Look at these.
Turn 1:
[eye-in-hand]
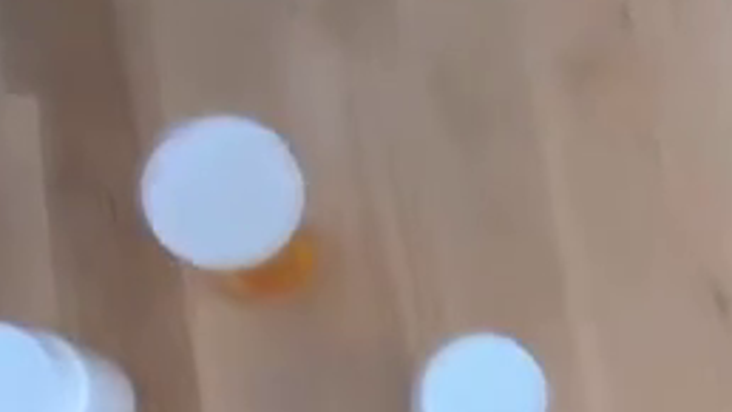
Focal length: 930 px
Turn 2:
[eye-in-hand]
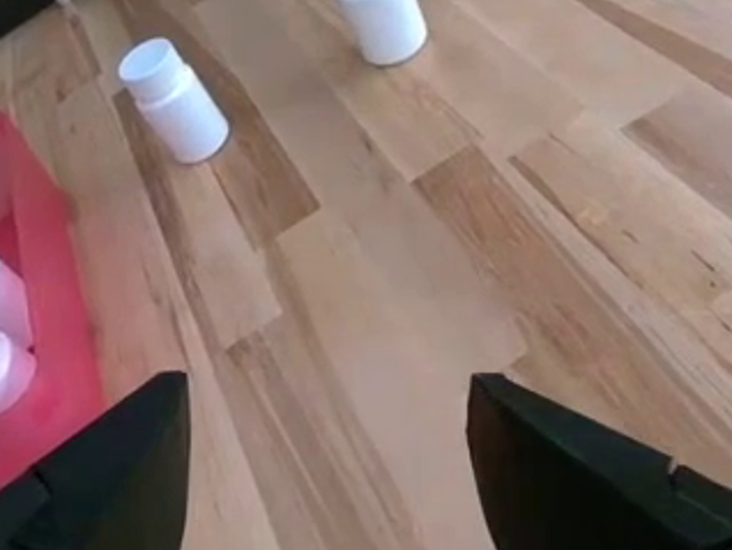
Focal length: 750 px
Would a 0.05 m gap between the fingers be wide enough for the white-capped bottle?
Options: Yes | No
Yes
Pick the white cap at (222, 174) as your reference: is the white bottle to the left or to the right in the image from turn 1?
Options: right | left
left
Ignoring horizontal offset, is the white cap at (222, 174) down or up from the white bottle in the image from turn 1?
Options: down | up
up
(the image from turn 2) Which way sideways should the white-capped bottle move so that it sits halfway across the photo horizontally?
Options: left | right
right
